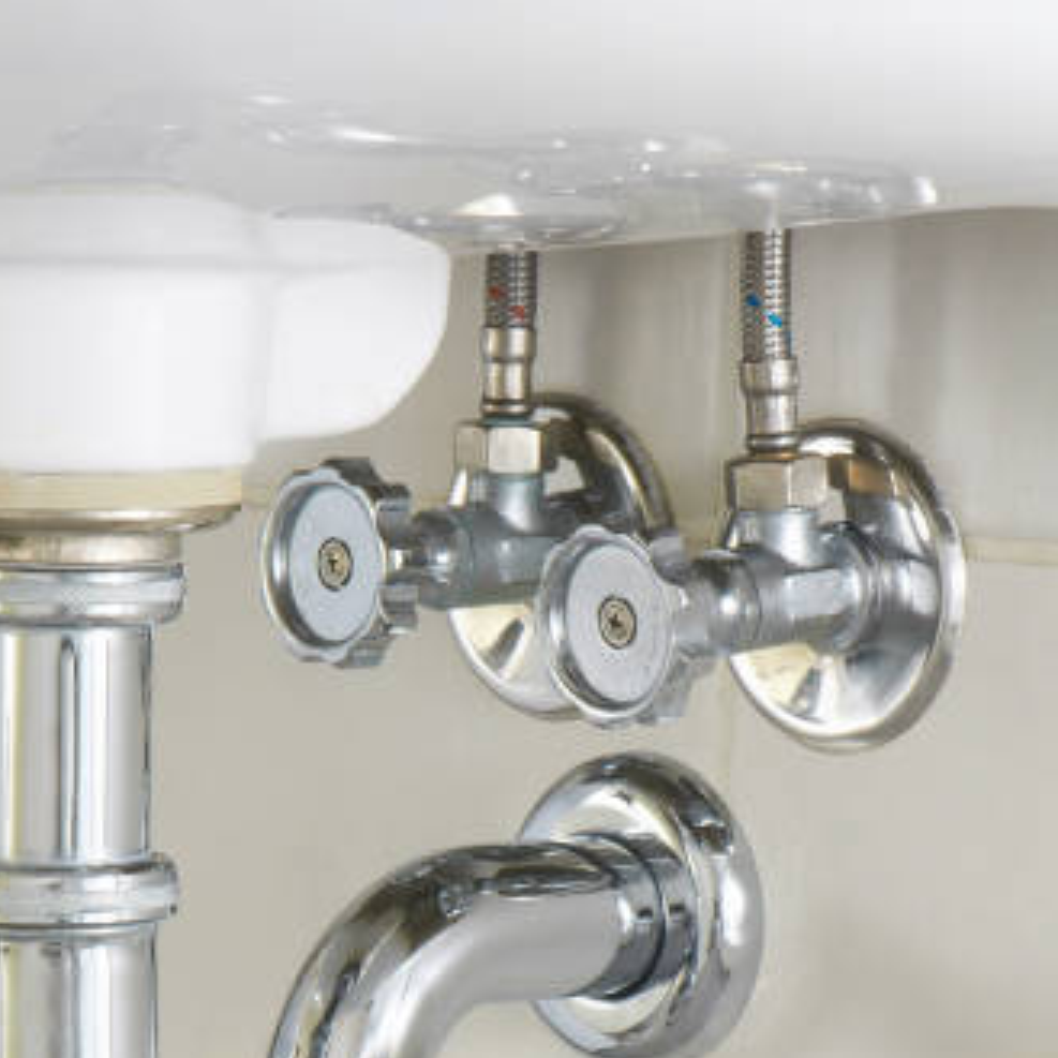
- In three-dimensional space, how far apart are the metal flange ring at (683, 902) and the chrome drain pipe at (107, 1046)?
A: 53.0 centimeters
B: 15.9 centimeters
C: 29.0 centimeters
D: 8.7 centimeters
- B
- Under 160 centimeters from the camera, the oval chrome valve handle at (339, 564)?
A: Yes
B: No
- A
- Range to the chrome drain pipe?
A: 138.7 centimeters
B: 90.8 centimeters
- B
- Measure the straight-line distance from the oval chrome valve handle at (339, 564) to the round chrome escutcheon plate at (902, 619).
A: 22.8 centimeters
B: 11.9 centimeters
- B
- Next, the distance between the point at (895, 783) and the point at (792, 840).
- 3.0 centimeters
